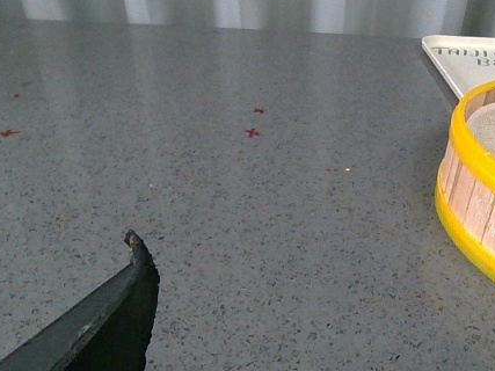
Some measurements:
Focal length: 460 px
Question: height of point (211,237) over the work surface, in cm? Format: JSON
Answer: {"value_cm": 0.0}

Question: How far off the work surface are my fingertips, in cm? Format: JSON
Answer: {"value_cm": 11.6}

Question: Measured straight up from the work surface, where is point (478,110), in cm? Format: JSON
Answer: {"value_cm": 5.0}

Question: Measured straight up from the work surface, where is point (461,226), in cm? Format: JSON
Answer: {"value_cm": 1.7}

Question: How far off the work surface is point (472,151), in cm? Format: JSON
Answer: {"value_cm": 6.6}

